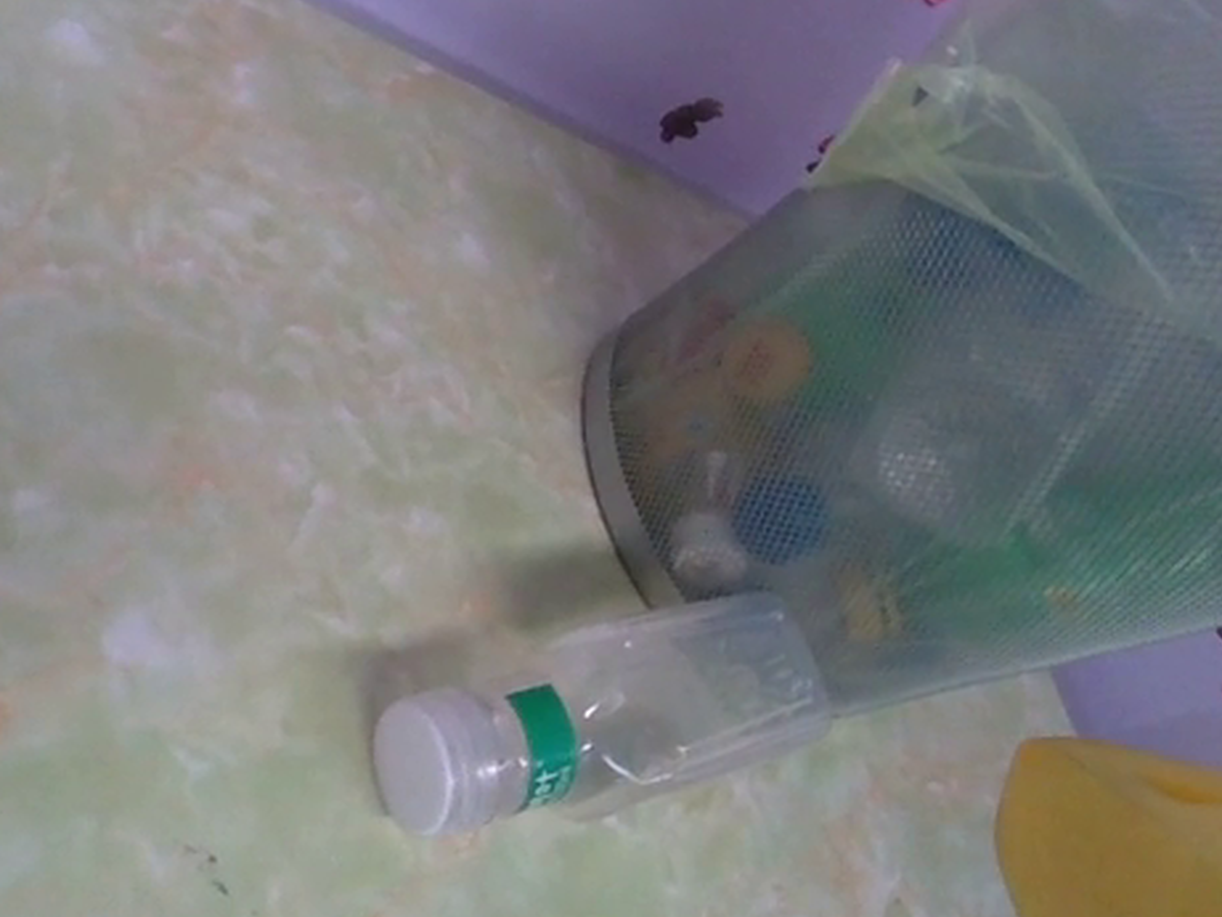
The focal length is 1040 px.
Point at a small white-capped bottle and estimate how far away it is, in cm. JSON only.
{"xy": [656, 703], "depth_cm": 32.8}
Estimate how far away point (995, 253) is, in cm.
31.9
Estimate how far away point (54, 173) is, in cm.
33.8
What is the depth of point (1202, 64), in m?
0.27
